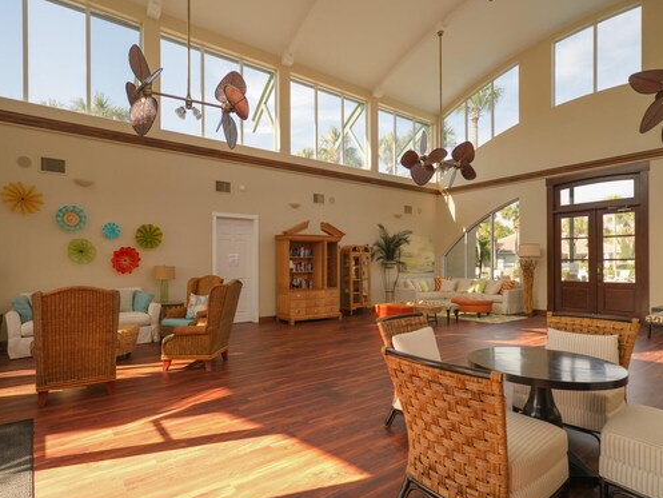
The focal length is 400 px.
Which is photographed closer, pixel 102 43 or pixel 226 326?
pixel 226 326

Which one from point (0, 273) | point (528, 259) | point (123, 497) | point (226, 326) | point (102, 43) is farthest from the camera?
point (528, 259)

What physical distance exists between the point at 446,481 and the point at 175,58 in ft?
27.3

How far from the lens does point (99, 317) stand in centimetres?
376

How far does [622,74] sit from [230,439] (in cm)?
1010

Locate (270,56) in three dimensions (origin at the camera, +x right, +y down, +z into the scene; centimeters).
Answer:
(-132, -415, 886)

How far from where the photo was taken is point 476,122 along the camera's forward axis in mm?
11261

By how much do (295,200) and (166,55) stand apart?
12.2 feet

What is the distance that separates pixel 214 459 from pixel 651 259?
29.3 ft

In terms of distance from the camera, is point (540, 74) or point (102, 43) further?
point (540, 74)

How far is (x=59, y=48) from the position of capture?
6.66m

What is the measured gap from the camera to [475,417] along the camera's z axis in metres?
1.63

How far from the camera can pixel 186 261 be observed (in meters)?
7.58

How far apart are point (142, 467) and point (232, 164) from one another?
6.60 meters

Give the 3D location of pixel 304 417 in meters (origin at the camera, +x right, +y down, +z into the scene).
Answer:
(-0.22, 1.40, 3.31)

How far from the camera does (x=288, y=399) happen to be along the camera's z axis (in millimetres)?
3721

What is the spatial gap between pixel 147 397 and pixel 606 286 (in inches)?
357

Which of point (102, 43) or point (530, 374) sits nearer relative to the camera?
point (530, 374)

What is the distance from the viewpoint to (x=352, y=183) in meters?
10.3

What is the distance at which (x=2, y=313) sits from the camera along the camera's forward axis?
233 inches

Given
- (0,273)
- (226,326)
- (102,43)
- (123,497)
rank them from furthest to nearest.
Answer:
(102,43), (0,273), (226,326), (123,497)

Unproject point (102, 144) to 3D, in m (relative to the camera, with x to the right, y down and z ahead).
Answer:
(-3.86, -1.74, 6.87)

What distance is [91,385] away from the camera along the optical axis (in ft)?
13.3
